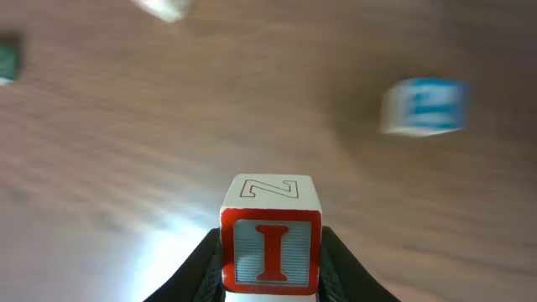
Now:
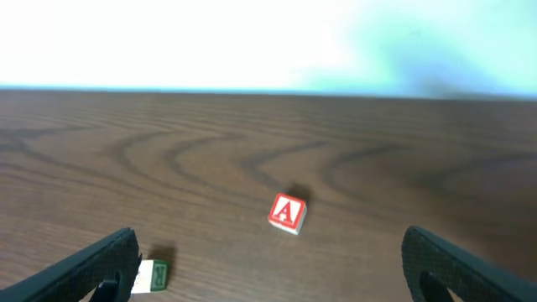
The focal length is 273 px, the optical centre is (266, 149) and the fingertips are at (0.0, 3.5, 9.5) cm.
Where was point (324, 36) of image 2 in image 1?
out of view
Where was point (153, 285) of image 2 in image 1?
out of view
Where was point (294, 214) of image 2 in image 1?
out of view
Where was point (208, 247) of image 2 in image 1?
[64, 37]
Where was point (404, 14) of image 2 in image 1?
out of view
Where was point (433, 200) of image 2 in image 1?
out of view
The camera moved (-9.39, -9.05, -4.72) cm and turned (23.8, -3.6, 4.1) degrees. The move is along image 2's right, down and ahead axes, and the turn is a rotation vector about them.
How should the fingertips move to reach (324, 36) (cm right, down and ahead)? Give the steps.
In image 1: out of view, so can't triangulate
Depth by eye ≈ 29.7 cm
Right of the camera = (x - centre x) × depth / focal length = (324 - 266) × 29.7 / 273 = 6.3 cm
Down from the camera = (y - centre y) × depth / focal length = (36 - 149) × 29.7 / 273 = -12.3 cm
Offset = (right, down, depth) - fingertips = (6.3, -12.3, 29.7) - (0.0, 3.5, 9.5) = (6.3, -15.8, 20.2) cm
Between the fingers? no
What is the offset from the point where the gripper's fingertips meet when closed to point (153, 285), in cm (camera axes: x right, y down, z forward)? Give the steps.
In image 1: out of view, so can't triangulate
Depth by eye ≈ 27.5 cm
Right of the camera = (x - centre x) × depth / focal length = (153 - 266) × 27.5 / 273 = -11.4 cm
Down from the camera = (y - centre y) × depth / focal length = (285 - 149) × 27.5 / 273 = 13.7 cm
Offset = (right, down, depth) - fingertips = (-11.4, 13.7, 27.5) - (0.0, 3.5, 9.5) = (-11.4, 10.2, 18.0) cm
Between the fingers? no
